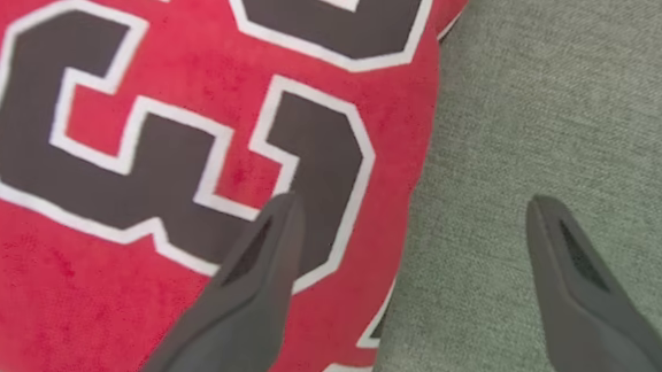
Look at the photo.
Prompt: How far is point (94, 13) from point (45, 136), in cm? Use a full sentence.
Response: Taking depth into account, point (94, 13) and point (45, 136) are 2.7 cm apart.

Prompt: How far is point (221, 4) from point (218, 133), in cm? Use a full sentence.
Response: Taking depth into account, point (221, 4) and point (218, 133) are 2.7 cm apart.

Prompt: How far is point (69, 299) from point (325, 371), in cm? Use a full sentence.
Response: Taking depth into account, point (69, 299) and point (325, 371) are 5.5 cm apart.

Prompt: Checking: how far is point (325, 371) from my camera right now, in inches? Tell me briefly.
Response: Point (325, 371) appears at a camera distance of 5.1 in.

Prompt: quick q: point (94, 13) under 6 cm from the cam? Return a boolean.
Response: False

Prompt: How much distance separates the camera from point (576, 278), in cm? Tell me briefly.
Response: In camera coordinates, point (576, 278) has a depth of 8.4 cm.

